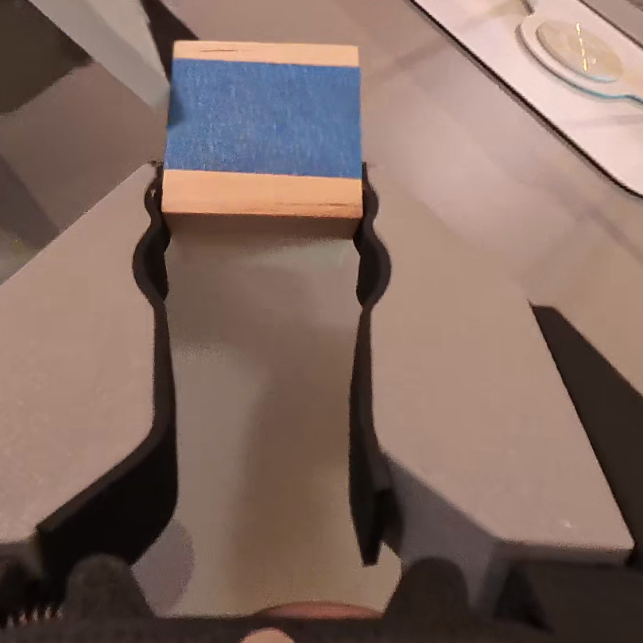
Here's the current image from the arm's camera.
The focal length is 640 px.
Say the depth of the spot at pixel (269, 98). 5 in.
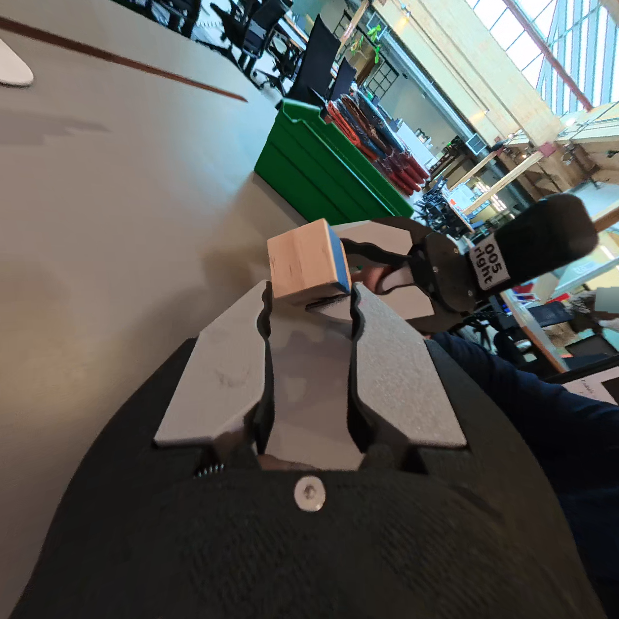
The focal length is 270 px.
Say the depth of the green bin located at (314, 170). 15 in.
